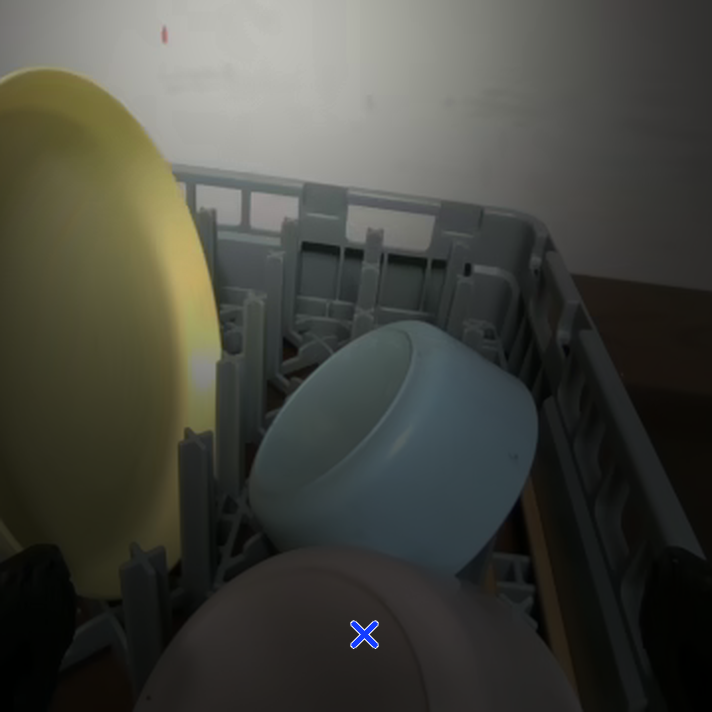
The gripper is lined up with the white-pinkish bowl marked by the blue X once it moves 0.4 cm to the right and 4.8 cm down.
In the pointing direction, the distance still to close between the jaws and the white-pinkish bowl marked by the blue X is 3.2 cm.
